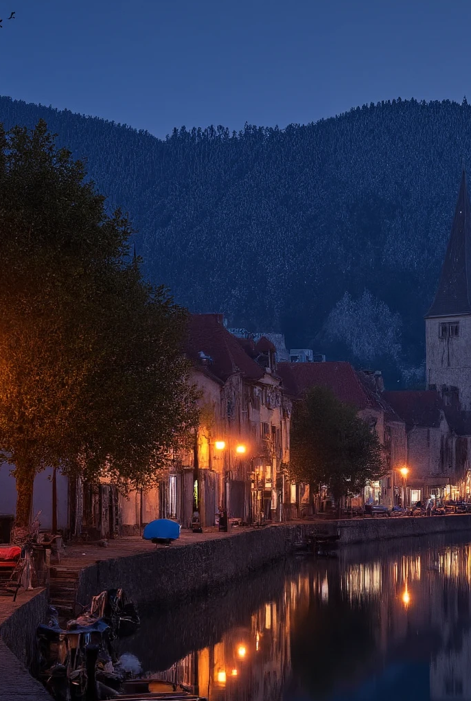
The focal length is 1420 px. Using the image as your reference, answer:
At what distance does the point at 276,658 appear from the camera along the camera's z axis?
3549 centimetres

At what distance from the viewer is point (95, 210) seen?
38.7 metres

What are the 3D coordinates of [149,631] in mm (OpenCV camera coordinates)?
(-2279, 7474, 38273)

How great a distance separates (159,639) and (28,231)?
11.1 m

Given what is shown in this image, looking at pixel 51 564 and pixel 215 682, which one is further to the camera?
pixel 51 564

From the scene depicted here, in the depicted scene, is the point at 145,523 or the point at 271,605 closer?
the point at 271,605

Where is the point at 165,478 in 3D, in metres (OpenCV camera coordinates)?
(-3.33, 6.07, 68.14)

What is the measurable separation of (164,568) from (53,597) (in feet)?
35.0

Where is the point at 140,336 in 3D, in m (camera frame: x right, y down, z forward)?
(-2.83, -0.43, 42.82)

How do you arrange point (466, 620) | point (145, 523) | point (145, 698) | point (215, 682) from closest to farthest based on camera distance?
point (145, 698) → point (215, 682) → point (466, 620) → point (145, 523)

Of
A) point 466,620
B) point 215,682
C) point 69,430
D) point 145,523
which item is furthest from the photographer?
point 145,523

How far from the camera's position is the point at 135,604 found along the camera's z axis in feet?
134

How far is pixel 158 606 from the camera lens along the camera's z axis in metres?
43.4

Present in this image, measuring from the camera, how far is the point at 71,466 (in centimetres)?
4246

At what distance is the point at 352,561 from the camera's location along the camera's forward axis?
249ft

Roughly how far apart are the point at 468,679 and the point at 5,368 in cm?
1398

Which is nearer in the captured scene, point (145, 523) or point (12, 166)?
point (12, 166)

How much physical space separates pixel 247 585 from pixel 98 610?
2257 cm

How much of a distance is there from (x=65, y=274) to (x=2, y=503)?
15.3 meters

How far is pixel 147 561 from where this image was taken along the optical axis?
4354cm

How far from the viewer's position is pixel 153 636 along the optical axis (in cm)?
3726

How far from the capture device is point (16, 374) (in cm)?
3631

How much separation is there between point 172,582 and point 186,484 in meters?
27.6
